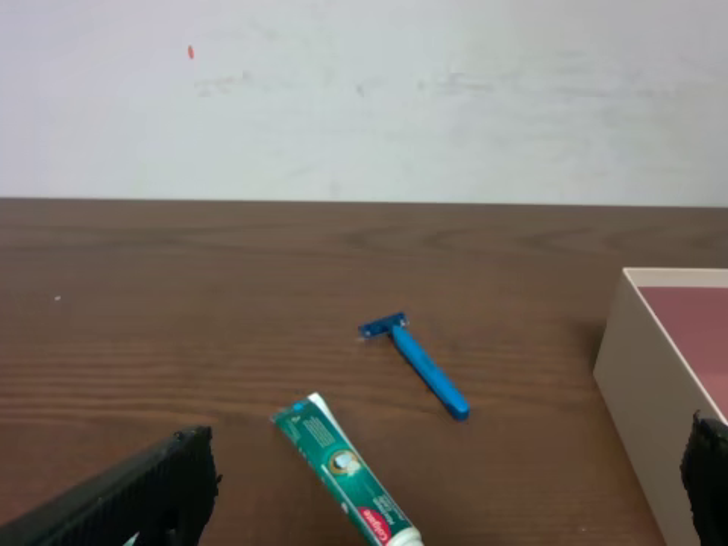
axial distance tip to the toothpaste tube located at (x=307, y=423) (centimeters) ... 16
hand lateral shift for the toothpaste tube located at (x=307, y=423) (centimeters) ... left 8
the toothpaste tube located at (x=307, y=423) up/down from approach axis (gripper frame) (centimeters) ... down 14
